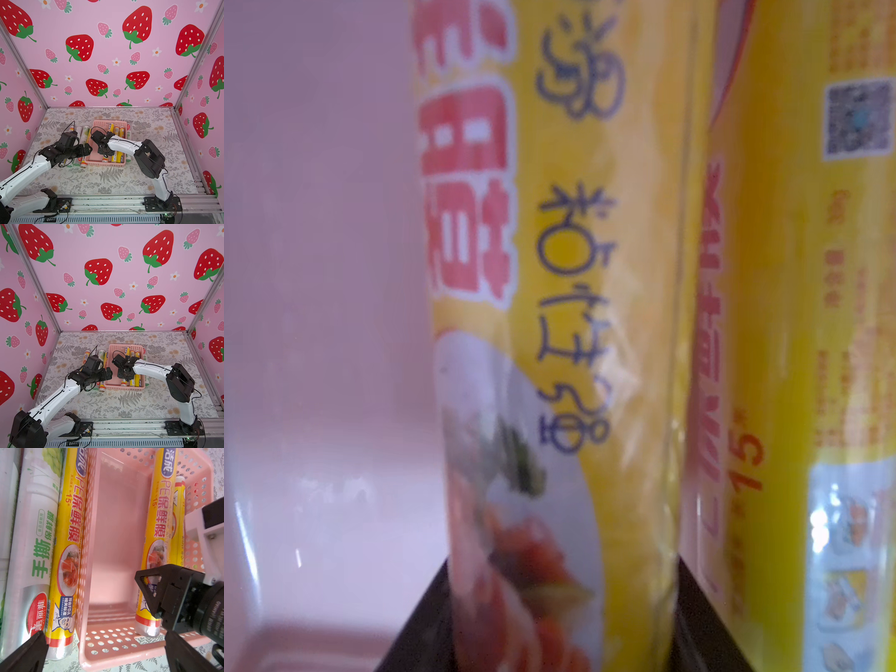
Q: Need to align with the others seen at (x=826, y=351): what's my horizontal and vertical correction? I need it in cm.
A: 4.9 cm right, then 5.0 cm up
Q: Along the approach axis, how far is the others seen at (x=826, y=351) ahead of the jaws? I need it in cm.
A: 0.5 cm
